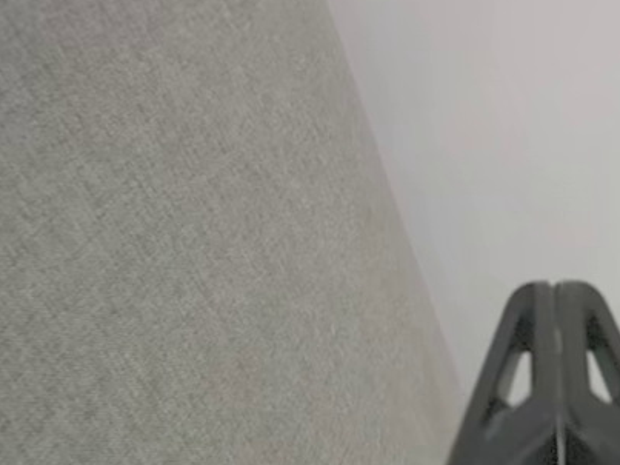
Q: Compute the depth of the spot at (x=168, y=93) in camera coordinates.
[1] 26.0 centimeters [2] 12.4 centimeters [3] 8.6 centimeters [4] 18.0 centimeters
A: 1
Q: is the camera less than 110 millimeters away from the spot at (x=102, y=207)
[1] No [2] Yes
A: 1
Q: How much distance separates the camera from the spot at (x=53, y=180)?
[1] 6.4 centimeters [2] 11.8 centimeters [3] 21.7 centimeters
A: 3
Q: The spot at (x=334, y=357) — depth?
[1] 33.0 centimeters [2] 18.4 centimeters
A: 1
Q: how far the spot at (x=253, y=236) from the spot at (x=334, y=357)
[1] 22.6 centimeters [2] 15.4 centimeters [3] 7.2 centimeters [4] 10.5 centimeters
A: 3
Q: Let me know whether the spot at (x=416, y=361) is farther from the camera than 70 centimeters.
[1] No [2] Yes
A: 1
